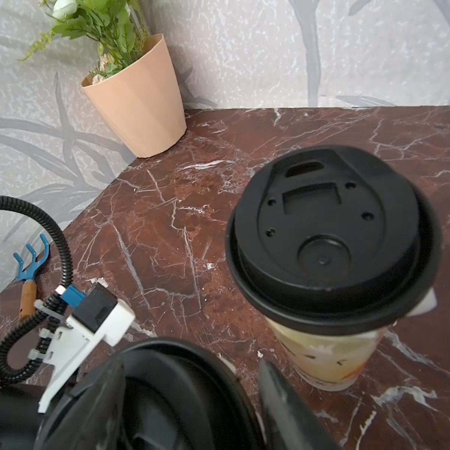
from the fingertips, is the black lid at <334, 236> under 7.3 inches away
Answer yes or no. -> Yes.
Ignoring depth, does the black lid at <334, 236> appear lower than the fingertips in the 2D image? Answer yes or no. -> No.
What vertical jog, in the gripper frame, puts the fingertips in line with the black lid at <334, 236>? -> Up: 1.5 inches.
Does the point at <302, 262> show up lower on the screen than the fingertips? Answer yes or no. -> No.
